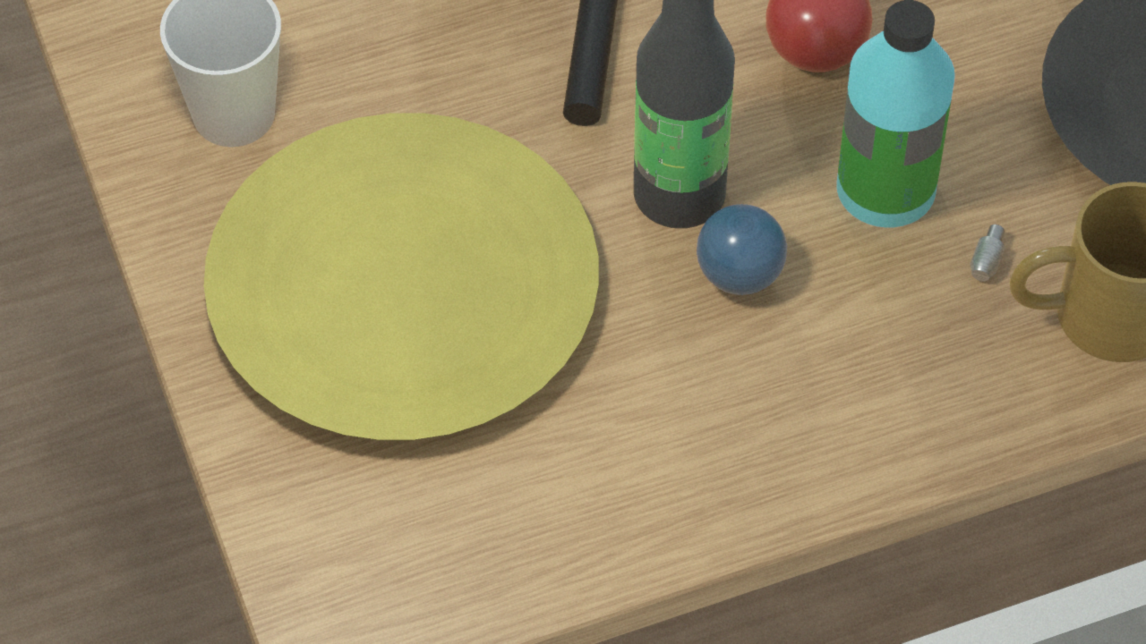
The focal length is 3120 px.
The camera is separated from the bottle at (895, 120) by 1.9 meters.
